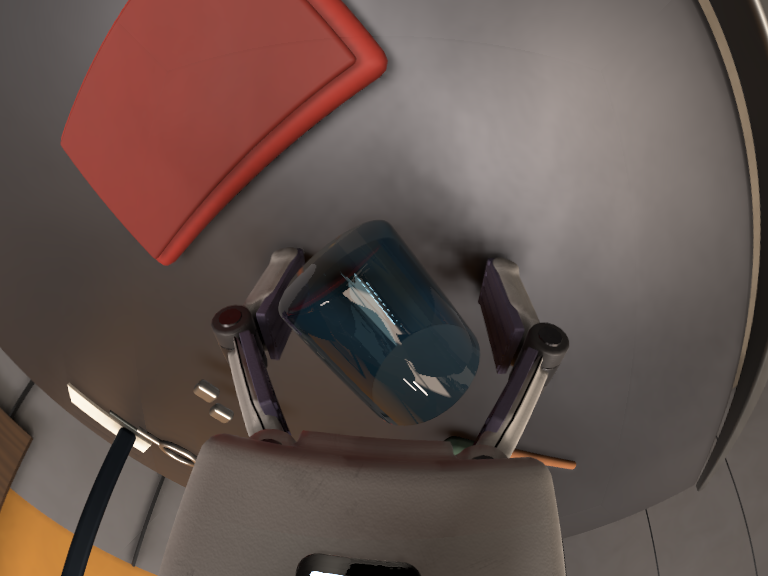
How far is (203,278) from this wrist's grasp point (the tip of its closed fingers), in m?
0.10

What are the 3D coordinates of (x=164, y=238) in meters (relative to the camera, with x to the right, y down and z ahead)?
(-0.097, -0.022, 0.117)

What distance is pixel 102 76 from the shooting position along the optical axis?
0.234 feet

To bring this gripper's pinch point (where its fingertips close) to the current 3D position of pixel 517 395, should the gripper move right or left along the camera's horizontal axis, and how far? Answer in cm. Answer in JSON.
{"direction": "right", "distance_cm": 3.2}

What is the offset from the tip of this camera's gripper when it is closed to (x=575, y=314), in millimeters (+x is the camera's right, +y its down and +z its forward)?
(97, 16, 12)

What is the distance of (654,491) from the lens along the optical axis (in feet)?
1.53

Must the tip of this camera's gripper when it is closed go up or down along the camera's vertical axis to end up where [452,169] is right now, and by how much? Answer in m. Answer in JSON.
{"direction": "up", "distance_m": 0.042}

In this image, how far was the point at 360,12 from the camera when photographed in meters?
0.08

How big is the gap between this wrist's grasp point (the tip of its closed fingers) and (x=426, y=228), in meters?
0.03

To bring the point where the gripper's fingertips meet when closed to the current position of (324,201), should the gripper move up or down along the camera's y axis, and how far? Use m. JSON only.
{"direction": "up", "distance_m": 0.032}

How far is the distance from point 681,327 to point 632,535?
11.208 feet

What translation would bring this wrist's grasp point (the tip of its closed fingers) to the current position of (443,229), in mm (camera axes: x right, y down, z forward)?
(20, -22, -10)

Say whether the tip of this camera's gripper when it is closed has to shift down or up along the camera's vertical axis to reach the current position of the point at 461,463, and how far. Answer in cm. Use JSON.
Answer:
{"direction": "down", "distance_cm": 3.4}

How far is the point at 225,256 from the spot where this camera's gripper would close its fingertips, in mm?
82

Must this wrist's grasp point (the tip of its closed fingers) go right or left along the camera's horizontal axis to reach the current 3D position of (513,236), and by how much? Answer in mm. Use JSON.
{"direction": "right", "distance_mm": 50}

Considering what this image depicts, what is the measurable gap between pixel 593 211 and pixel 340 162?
0.347 ft

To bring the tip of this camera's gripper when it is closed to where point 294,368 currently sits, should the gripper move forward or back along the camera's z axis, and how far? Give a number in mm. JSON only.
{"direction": "forward", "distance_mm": 54}

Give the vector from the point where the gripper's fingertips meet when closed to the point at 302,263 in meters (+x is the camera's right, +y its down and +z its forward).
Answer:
(-0.039, -0.009, -0.001)

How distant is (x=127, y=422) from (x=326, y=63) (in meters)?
0.50

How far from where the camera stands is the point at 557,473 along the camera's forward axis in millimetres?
296
